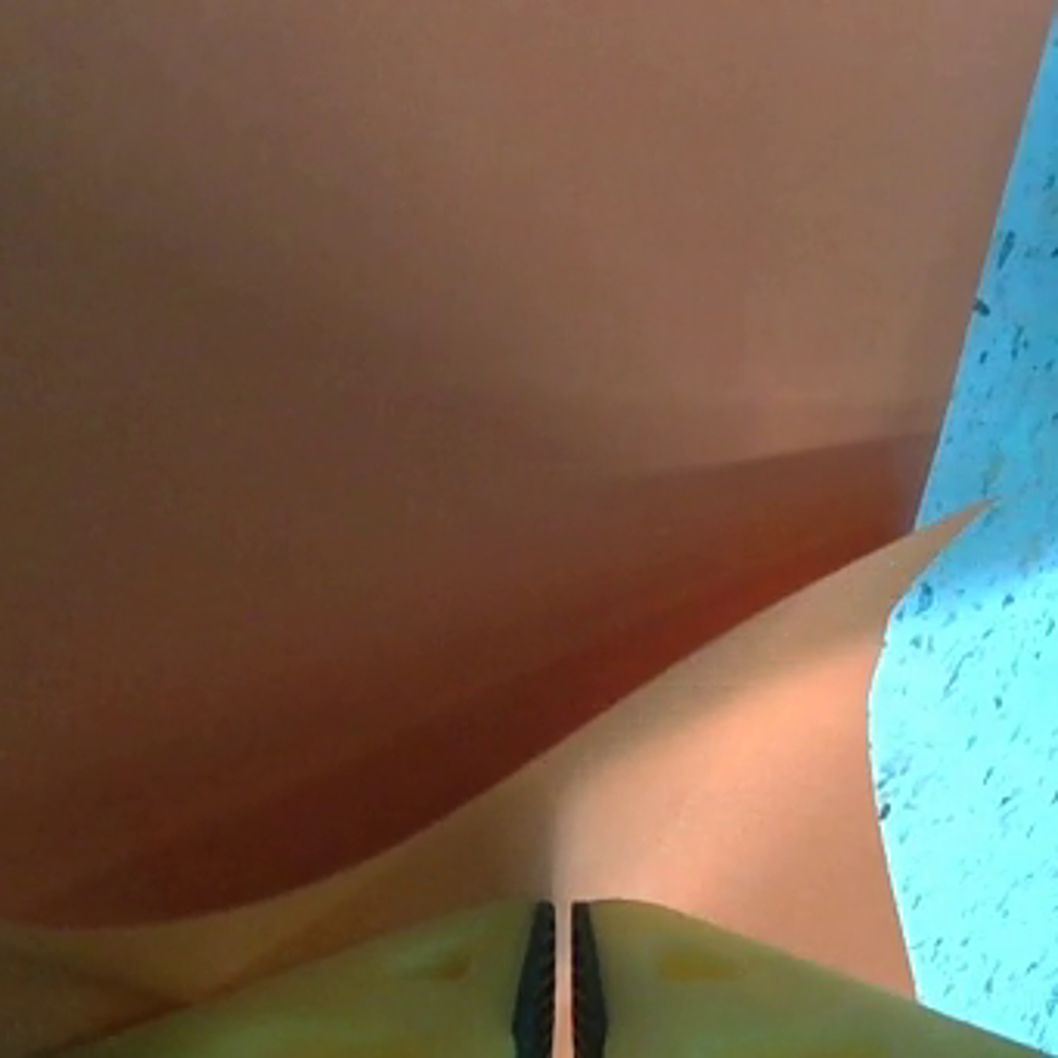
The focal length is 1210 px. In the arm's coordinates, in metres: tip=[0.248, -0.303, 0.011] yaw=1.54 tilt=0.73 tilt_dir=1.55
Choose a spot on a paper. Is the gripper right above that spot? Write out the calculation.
Paper: pixel (268, 296)
Going straight down, the gripper lands at: (545, 941)
Error right in the image: about -0.018 m
Error up in the image: about 0.055 m
Image right, in the arm's axes = (cos(yaw), sin(yaw)) = (cos(1.54), sin(1.54)) = (0.031, 1.000)
Image up, in the arm's axes = (-sin(yaw), cos(yaw)) = (-1.000, 0.031)
Move = error right * image right + error up * image up = -0.018 * (0.031, 1.000) + 0.055 * (-1.000, 0.031) = (-0.056, -0.016) m
New position = tip + move = (0.248, -0.303) + (-0.056, -0.016) = (0.192, -0.319) m
Distance to move = sqrt((-0.056)^2 + (-0.016)^2) = 0.058 m
Lined up (within 0.02 m)? 0.058 >= 0.02, so no
